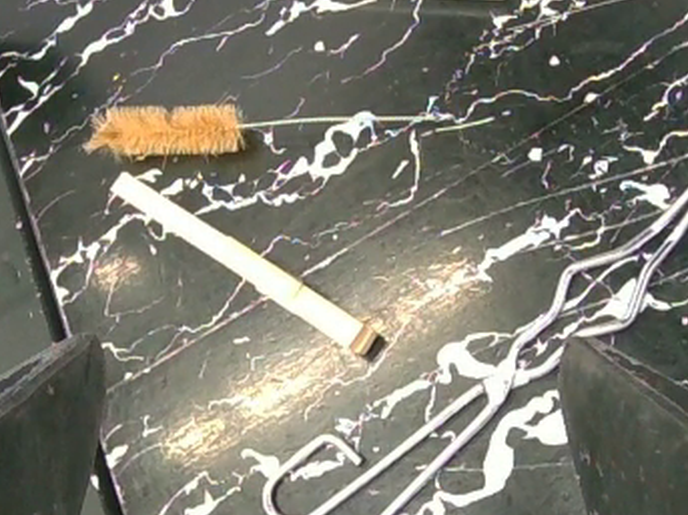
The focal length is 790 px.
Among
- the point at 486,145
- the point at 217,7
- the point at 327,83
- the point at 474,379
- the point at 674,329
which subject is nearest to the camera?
the point at 674,329

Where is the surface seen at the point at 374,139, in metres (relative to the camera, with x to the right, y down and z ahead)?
(0.015, -0.060, 0.396)

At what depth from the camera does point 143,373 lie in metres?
0.402

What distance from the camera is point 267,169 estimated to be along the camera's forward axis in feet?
1.354

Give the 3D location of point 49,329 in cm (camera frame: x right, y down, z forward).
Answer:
(-16.2, 4.0, 42.9)

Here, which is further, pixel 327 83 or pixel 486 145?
pixel 327 83

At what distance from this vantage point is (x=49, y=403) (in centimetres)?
12.1

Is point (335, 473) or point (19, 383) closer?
point (19, 383)

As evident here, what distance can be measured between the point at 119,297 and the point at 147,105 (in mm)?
116

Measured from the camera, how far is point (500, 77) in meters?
0.382

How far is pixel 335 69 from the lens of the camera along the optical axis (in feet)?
1.369

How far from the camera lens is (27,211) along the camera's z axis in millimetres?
468

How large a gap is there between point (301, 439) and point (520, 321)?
0.112m

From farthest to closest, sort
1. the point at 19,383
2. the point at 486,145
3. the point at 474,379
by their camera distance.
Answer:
the point at 486,145, the point at 474,379, the point at 19,383

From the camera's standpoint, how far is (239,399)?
37.8cm

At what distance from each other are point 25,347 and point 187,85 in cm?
17.3

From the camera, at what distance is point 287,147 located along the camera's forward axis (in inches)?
16.25

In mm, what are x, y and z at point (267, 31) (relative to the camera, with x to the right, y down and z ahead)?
(-43, -128, 441)

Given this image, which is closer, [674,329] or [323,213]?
[674,329]

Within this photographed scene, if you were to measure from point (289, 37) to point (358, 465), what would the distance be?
0.769 feet

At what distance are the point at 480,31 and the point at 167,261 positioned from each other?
201 millimetres

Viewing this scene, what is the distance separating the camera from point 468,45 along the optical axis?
393 millimetres

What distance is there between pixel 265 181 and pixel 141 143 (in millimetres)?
74
